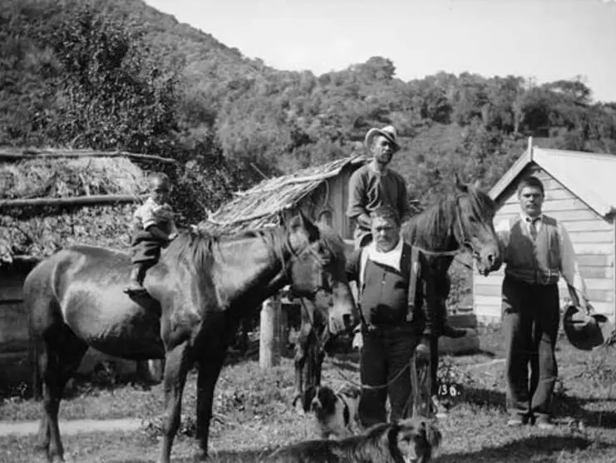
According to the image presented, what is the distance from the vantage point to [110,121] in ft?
57.8

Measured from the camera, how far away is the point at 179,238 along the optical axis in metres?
5.92

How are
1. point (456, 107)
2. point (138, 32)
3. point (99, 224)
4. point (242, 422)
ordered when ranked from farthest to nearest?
point (456, 107) → point (138, 32) → point (99, 224) → point (242, 422)

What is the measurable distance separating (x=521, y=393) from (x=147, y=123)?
13555mm

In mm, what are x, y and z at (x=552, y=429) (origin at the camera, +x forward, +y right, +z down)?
(6778, 2545, 2056)

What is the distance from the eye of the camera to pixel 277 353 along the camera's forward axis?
1178 cm

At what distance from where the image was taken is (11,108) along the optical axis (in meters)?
20.3

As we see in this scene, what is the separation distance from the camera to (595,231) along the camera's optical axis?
16029 mm

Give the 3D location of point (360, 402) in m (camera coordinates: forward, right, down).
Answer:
(5.84, 0.47, 1.53)

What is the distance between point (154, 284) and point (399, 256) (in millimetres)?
2153

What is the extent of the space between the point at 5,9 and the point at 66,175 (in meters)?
16.1

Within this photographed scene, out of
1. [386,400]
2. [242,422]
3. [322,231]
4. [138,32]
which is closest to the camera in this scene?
[322,231]

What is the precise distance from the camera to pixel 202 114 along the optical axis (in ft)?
127

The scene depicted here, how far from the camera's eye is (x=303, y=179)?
1478 cm

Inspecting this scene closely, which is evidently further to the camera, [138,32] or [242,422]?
[138,32]

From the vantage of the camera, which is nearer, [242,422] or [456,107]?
[242,422]

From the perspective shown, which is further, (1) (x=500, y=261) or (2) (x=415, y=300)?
(1) (x=500, y=261)

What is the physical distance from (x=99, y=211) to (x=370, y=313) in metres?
7.23

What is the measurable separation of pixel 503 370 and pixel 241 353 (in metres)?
5.41

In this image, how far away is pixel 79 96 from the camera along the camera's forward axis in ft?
59.4

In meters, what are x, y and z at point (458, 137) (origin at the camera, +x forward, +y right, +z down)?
(51.27, 11.86, -7.37)

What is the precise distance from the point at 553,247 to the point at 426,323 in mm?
2231

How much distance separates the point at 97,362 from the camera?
11.5 meters
